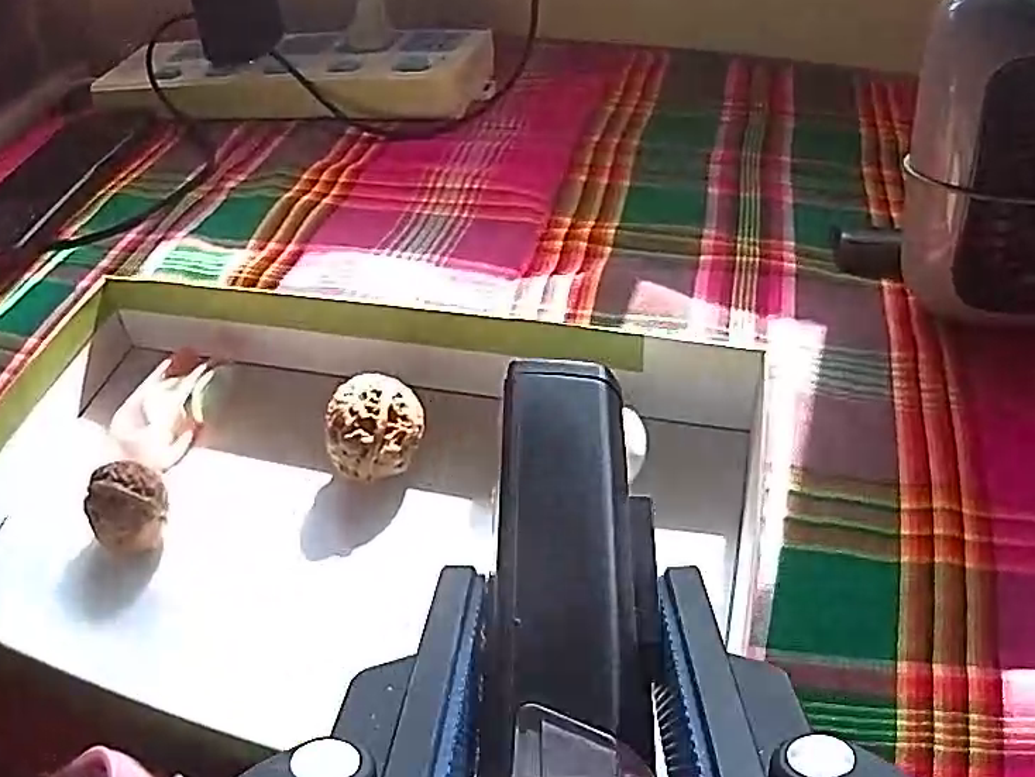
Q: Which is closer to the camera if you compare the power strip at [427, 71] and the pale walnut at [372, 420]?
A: the pale walnut
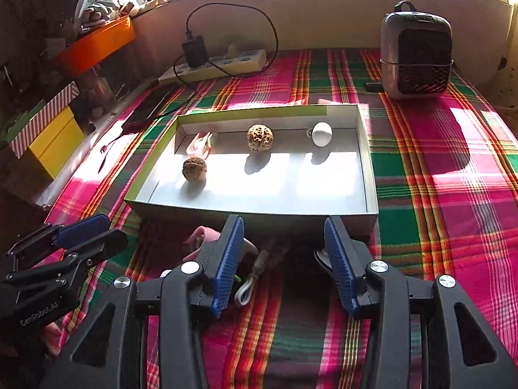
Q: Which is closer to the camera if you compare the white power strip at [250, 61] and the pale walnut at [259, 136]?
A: the pale walnut
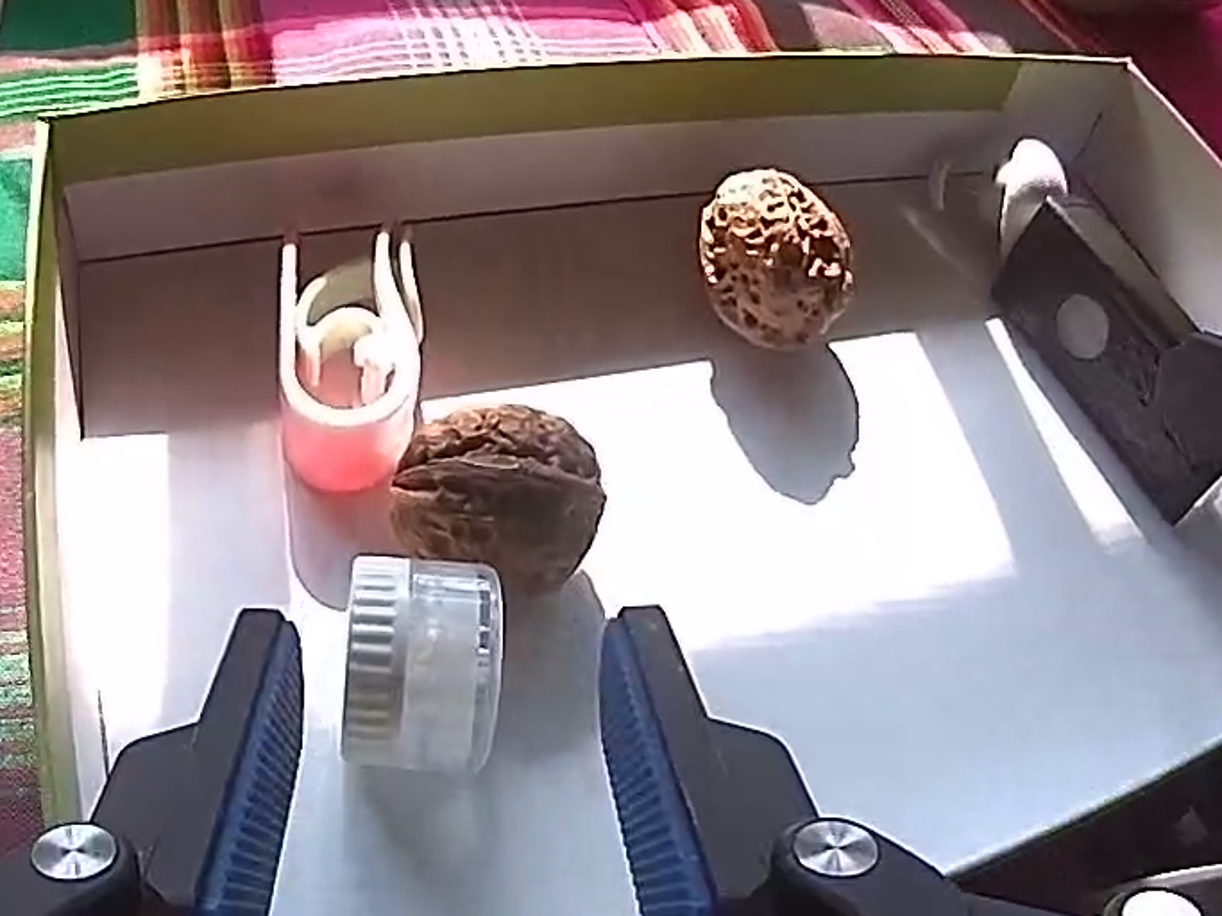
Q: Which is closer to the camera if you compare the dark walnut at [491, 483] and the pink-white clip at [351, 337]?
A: the dark walnut
